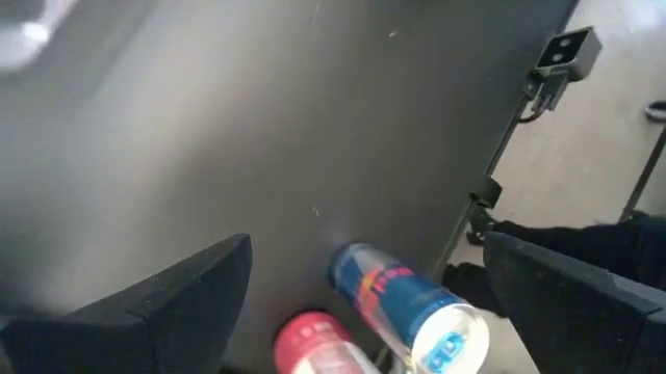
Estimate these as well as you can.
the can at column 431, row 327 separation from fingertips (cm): 10.0
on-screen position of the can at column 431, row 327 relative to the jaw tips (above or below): below
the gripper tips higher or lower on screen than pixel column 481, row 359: higher
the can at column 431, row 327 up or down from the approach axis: down
